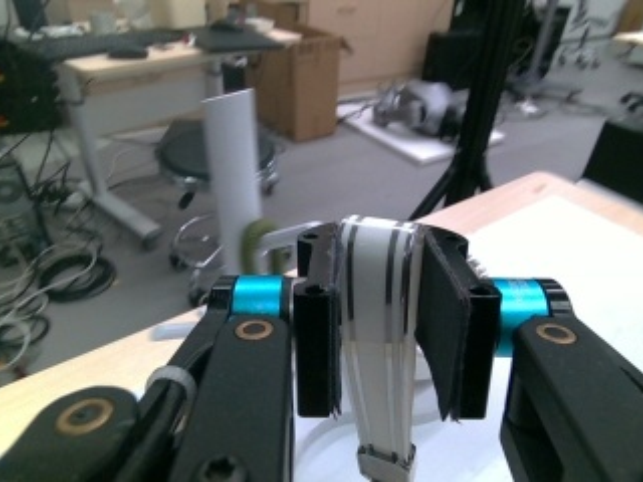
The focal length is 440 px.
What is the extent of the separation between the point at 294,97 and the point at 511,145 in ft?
4.248

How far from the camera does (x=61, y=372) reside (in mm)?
393

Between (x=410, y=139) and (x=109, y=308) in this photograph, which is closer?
(x=109, y=308)

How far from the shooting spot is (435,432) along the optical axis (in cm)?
33.9

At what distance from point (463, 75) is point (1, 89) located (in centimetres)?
285.9

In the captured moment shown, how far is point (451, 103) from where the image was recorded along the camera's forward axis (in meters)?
2.395

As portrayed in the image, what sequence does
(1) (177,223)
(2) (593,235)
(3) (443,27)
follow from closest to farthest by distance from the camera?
(2) (593,235)
(1) (177,223)
(3) (443,27)

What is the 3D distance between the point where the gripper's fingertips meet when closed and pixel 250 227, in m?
0.097

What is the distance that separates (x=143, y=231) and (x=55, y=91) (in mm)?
1262

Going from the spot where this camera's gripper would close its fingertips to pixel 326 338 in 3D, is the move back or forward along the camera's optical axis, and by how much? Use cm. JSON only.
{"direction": "back", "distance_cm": 3.7}

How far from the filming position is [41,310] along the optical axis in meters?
1.294

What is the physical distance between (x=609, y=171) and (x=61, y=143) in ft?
8.653

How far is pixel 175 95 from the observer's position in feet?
5.878

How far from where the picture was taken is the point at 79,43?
1270 millimetres

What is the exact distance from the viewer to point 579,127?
2821mm

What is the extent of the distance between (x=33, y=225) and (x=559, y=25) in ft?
13.734

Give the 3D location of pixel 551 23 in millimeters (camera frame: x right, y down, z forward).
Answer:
(1860, -1763, 3441)

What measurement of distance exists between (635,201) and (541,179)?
1.550m

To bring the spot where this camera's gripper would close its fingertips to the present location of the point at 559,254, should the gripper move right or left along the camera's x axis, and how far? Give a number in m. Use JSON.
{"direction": "right", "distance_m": 0.290}

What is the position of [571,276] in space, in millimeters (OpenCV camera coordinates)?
(297, 42, 506)

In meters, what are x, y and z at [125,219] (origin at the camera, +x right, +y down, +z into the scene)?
(-0.707, -0.076, 1.597)

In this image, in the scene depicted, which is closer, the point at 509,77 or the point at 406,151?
the point at 406,151

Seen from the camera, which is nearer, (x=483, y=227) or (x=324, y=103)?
(x=483, y=227)

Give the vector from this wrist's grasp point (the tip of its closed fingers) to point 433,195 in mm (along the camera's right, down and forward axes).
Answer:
(388, -170, 1442)

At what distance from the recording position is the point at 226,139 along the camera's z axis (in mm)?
176

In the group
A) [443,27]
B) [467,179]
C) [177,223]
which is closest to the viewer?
[467,179]

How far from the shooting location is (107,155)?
2.143 meters
